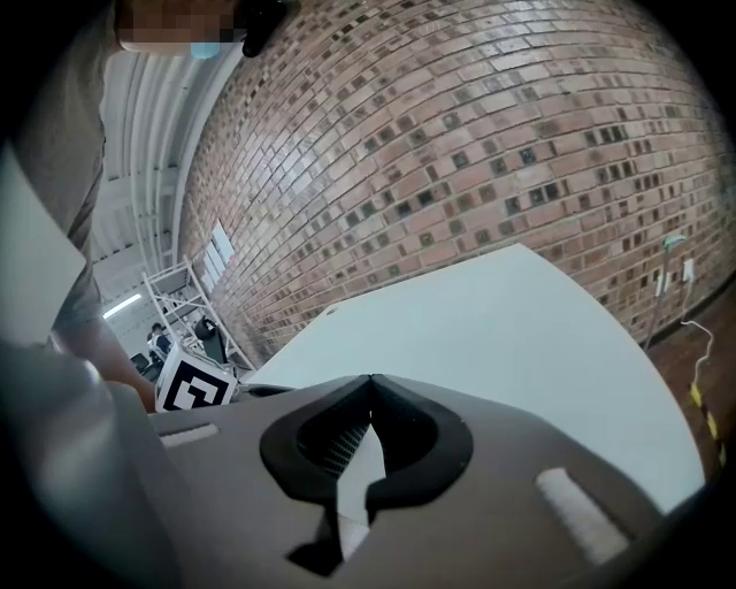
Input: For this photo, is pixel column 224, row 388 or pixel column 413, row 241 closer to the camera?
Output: Pixel column 224, row 388
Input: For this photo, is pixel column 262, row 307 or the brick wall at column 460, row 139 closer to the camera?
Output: The brick wall at column 460, row 139
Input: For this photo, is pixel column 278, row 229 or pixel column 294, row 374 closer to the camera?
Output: Pixel column 294, row 374
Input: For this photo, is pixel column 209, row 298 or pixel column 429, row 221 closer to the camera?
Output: Pixel column 429, row 221
